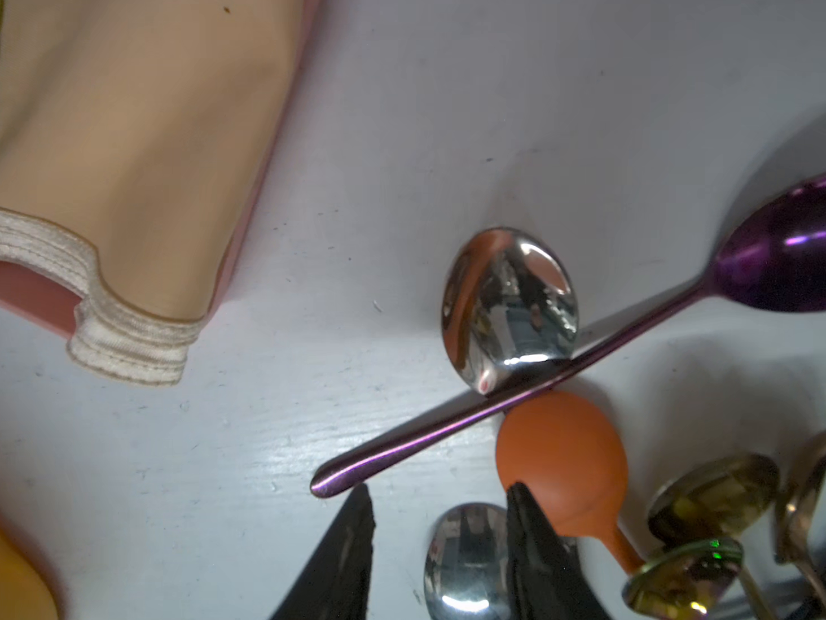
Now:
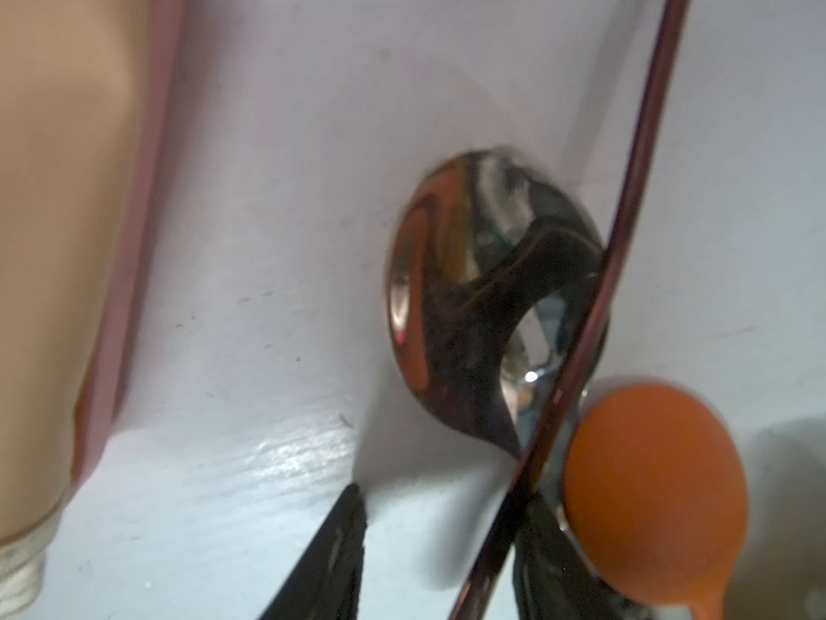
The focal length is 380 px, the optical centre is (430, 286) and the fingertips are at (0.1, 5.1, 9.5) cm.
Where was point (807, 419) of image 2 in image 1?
[700, 336]
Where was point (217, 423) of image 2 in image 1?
[290, 302]
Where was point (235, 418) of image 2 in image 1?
[303, 299]
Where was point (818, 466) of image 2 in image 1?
[708, 379]
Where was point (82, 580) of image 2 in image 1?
[180, 415]
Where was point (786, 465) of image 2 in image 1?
[687, 369]
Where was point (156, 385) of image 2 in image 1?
[254, 270]
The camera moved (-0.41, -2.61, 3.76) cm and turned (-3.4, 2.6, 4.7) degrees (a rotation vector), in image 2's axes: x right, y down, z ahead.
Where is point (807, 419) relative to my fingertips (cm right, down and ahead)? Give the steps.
Match in image 1: (700, 336)
Lens distortion: small
Without the rotation = (700, 336) rotated by (3.4, -2.6, -4.7) degrees = (676, 291)
Parallax in x = 676 - 807 = -131 px
Pixels from centre = 676 - 430 = 246 px
Depth = (focal length * move right - pixels from centre * move ahead) / parallax = (380 * (-0.41) - 246 * 3.76) / (-131) = (-155.8 - 924.96) / (-131) = -1080.76 / (-131) = 8.3 cm
Right of the camera: about 8.3 cm
Down from the camera: about 2.7 cm
From the fingertips = (right, down, depth) - fingertips = (8.3, 2.7, 8.3) - (0.1, 5.1, 9.5) = (8.2, -2.4, -1.2) cm
Would closing now pinch that exact spot? no
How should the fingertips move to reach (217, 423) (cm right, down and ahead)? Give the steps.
Match in image 1: (290, 302)
Lens distortion: small
Without the rotation = (290, 302) rotated by (3.4, -2.6, -4.7) degrees = (271, 292)
Parallax in y = 292 - 423 = -131 px
Pixels from centre = 292 - 286 = 6 px
Depth = (focal length * move down - pixels from centre * move ahead) / parallax = (380 * (-2.61) - 6 * 3.76) / (-131) = (-991.8 - 22.56) / (-131) = -1014.36 / (-131) = 7.7 cm
Right of the camera: about -4.3 cm
Down from the camera: about 2.6 cm
From the fingertips = (right, down, depth) - fingertips = (-4.3, 2.6, 7.7) - (0.1, 5.1, 9.5) = (-4.4, -2.5, -1.8) cm
Would closing now pinch that exact spot? no
